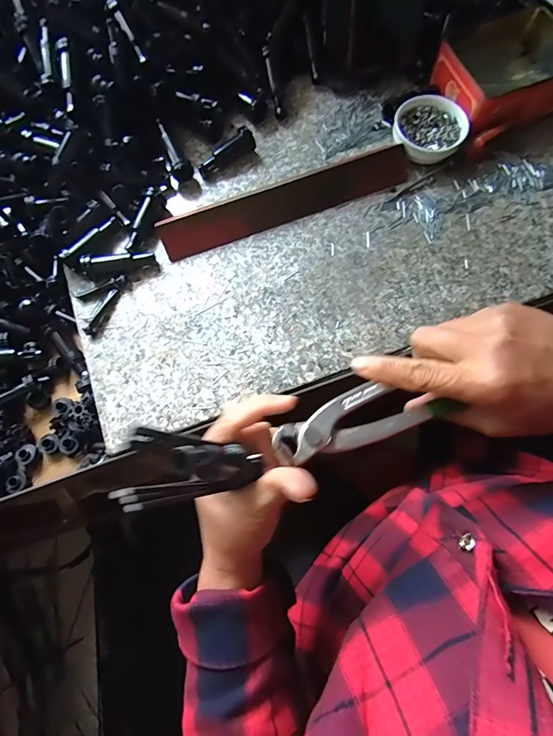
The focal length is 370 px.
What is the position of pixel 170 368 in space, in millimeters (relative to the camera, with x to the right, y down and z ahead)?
(-97, 0, 345)

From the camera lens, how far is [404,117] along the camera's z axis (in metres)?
0.401

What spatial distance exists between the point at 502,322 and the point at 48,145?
435 millimetres

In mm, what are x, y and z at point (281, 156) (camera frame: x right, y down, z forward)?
(5, -234, 414)

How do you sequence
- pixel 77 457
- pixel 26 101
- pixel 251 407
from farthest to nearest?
1. pixel 26 101
2. pixel 77 457
3. pixel 251 407

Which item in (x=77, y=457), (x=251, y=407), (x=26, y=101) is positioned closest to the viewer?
(x=251, y=407)

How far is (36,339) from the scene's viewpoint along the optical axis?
36.5cm

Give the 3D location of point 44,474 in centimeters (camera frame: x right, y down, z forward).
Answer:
(-21.2, 9.8, 34.3)

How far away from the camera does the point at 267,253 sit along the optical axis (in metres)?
0.378

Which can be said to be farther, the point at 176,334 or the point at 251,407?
the point at 176,334

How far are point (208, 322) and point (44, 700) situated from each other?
118.8 cm

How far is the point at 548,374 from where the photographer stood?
210 millimetres

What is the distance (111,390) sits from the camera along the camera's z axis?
34.1cm

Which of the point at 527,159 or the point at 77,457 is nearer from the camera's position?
the point at 77,457

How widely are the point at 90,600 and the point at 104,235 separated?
1.056 metres

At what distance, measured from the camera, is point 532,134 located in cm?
40.9

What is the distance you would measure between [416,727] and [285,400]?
0.176m

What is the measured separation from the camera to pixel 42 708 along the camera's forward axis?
0.944 metres

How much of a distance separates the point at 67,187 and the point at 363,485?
20.75 inches

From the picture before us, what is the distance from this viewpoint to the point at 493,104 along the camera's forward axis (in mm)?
381

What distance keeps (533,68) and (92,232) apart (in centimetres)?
52.2

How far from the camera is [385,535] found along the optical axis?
1.107 feet

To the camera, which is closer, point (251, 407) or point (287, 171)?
point (251, 407)
